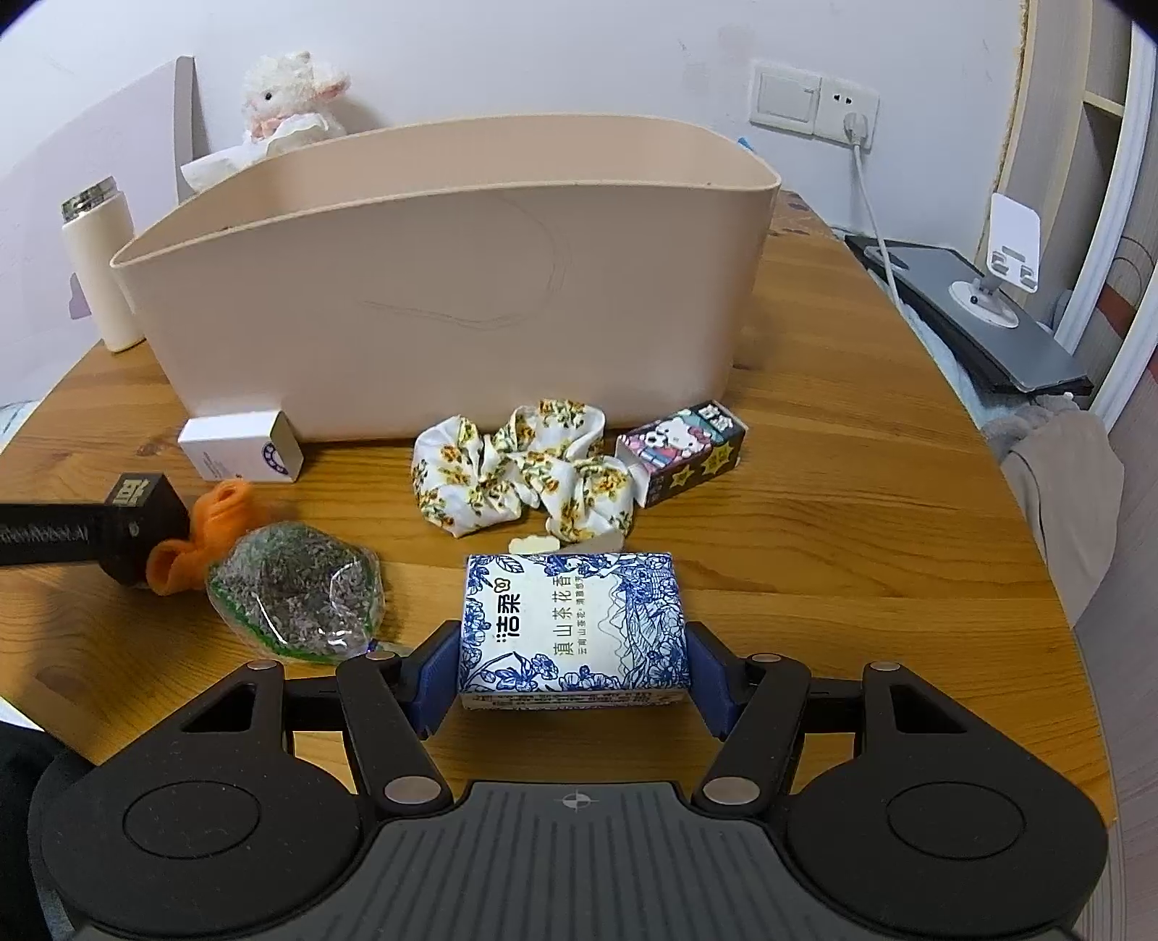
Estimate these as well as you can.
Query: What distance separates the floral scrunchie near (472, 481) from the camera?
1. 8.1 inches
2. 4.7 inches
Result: 1
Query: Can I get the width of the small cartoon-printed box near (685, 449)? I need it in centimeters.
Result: 3.0 centimeters
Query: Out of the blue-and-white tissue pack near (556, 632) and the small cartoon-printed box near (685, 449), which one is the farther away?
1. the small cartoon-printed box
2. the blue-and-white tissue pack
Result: 1
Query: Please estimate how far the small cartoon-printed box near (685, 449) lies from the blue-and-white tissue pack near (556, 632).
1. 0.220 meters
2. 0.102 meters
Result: 2
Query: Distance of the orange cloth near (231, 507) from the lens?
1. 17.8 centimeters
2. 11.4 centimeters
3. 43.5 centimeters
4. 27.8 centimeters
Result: 1
